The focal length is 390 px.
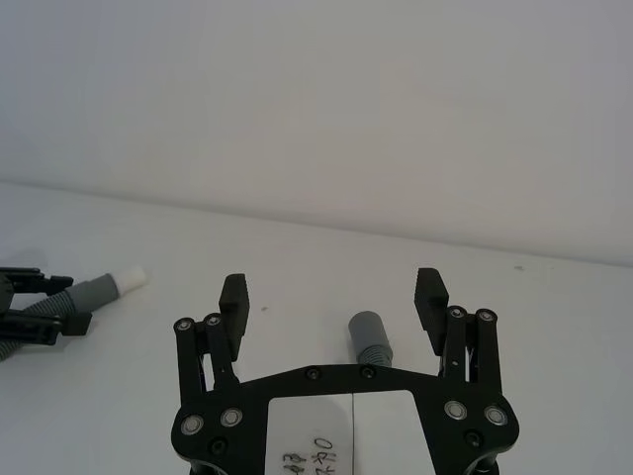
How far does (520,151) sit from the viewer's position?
14.47 inches

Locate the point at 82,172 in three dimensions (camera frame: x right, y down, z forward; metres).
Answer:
(-0.310, -0.085, 0.506)

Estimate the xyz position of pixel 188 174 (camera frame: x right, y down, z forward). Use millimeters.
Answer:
(-158, -76, 472)

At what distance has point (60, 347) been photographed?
11.50 inches

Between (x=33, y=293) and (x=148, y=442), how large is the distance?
191mm

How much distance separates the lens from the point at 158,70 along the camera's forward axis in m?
0.409

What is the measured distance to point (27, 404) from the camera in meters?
0.254

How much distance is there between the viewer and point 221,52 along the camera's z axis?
382 mm

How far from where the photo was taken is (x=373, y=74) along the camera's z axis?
360 millimetres

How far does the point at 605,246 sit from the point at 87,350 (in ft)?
1.629

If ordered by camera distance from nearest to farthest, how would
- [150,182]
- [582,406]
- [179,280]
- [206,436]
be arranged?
[206,436], [582,406], [179,280], [150,182]

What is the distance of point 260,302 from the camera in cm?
33.9

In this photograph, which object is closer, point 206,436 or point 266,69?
point 206,436

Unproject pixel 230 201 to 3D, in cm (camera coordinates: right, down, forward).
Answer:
(-10.7, -4.4, 47.7)

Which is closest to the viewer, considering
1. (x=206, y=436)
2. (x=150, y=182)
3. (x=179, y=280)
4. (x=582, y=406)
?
(x=206, y=436)

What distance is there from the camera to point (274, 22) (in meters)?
0.354

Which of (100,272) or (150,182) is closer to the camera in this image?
(100,272)

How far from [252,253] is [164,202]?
0.582ft

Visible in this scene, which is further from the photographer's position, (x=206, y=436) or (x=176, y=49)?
(x=176, y=49)

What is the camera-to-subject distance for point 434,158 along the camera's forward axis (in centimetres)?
38.6

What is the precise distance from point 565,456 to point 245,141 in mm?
384

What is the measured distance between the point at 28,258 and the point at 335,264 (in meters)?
0.307

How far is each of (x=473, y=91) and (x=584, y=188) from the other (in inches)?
5.81
